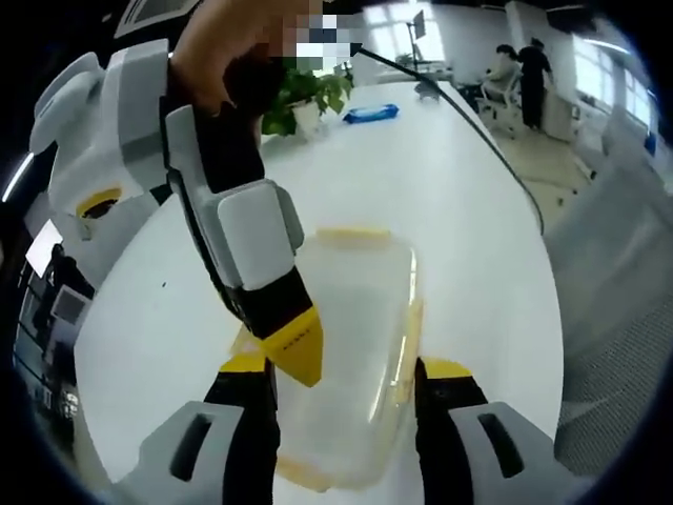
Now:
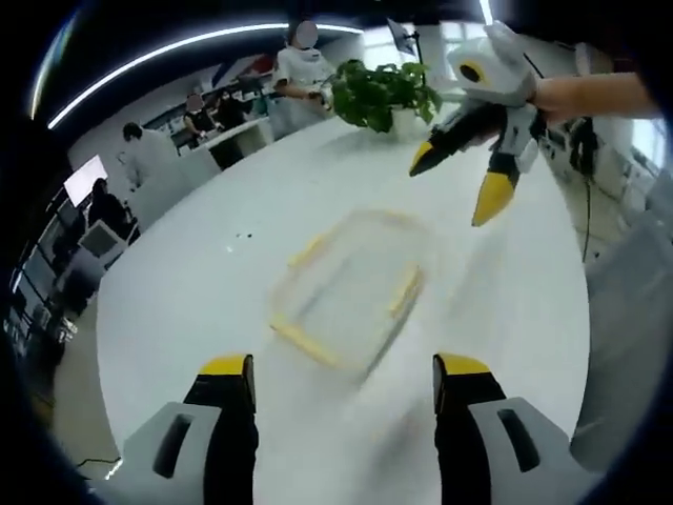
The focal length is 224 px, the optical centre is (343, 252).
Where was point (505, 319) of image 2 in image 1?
[422, 345]
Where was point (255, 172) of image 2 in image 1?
[176, 210]
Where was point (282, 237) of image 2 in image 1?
[187, 282]
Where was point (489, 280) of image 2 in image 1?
[398, 293]
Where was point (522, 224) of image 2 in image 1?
[448, 201]
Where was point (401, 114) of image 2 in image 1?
[303, 110]
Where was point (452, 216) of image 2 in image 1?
[353, 215]
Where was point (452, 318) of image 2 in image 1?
[345, 356]
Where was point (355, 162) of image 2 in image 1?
hidden
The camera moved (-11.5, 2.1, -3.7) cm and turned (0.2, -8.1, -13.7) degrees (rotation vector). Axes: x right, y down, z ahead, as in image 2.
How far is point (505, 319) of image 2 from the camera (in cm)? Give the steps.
Match in image 1: (422, 345)
Lens distortion: too large to triangulate
Estimated depth ~ 19.9 cm
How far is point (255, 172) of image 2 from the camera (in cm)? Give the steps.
Match in image 1: (176, 210)
Lens distortion: too large to triangulate
Estimated depth ~ 69.2 cm
